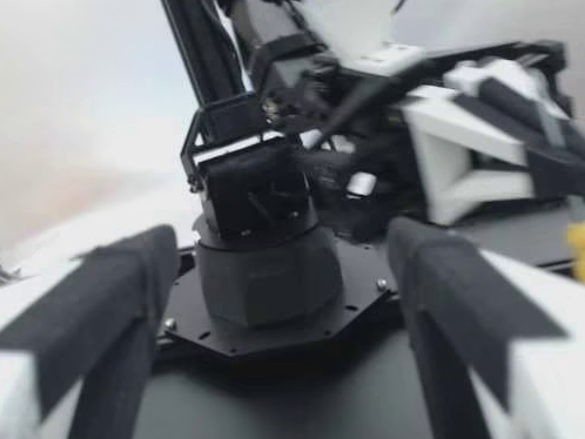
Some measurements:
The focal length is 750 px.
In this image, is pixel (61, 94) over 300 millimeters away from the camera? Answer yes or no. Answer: Yes.
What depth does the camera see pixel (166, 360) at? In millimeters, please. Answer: 646 millimeters.
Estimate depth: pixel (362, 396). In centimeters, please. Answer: 56.0 centimeters.
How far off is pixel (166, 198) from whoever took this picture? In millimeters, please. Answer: 864 millimeters.
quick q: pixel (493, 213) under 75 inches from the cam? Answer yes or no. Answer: Yes.
